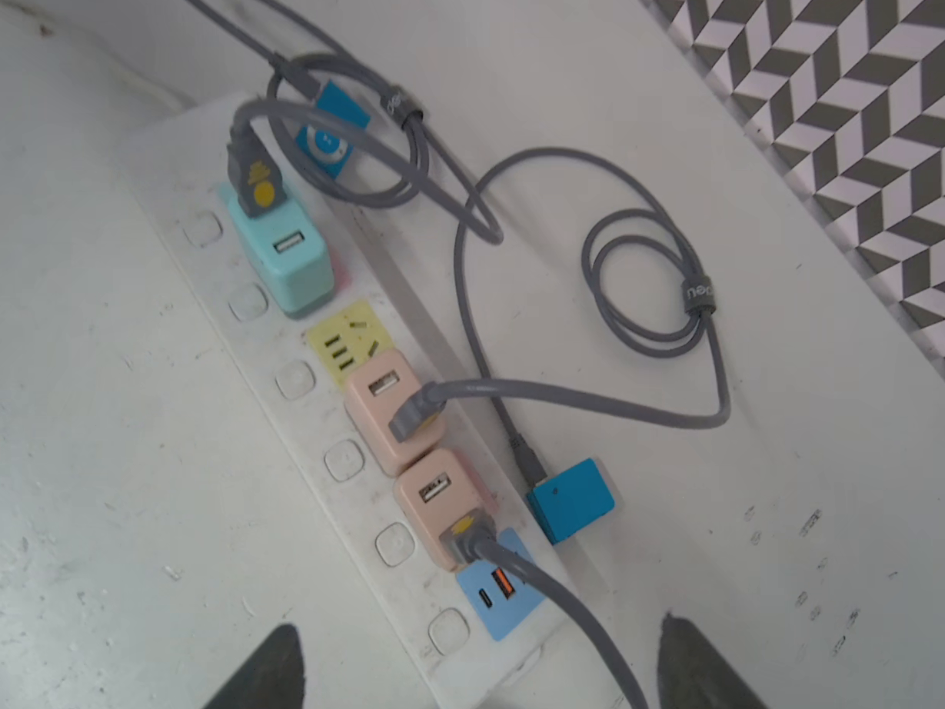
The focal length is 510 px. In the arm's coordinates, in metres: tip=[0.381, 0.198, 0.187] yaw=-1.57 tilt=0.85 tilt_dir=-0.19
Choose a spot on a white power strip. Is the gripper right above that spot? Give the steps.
White power strip: at (237, 321)
Where the gripper would land: (393, 603)
Error right in the picture ≈ -0.079 m
Error up in the picture ≈ 0.114 m
Picture right, in the arm's axes = (cos(yaw), sin(yaw)) = (cos(-1.57), sin(-1.57)) = (0.001, -1.000)
Picture up, in the arm's axes = (-sin(yaw), cos(yaw)) = (1.000, 0.001)
Move = error right × picture right + error up × picture up = -0.079 × (0.001, -1.000) + 0.114 × (1.000, 0.001) = (0.114, 0.079) m
Goal = tip + move = (0.381, 0.198) + (0.114, 0.079) = (0.495, 0.277) m
Length of the move = √(0.114² + 0.079²) = 0.139 m
Lined up (within 0.02 m)? 0.139 ≥ 0.02, so no
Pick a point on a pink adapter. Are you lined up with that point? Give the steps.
Pink adapter: at (437, 506)
Where the gripper would land: (393, 603)
Error right in the picture ≈ 0.016 m
Error up in the picture ≈ 0.037 m
Picture right, in the arm's axes = (cos(yaw), sin(yaw)) = (cos(-1.57), sin(-1.57)) = (0.001, -1.000)
Picture up, in the arm's axes = (-sin(yaw), cos(yaw)) = (1.000, 0.001)
Move = error right × picture right + error up × picture up = 0.016 × (0.001, -1.000) + 0.037 × (1.000, 0.001) = (0.037, -0.016) m
Goal = tip + move = (0.381, 0.198) + (0.037, -0.016) = (0.418, 0.182) m
Length of the move = √(0.037² + (-0.016)²) = 0.040 m
Lined up (within 0.02 m)? 0.040 ≥ 0.02, so no
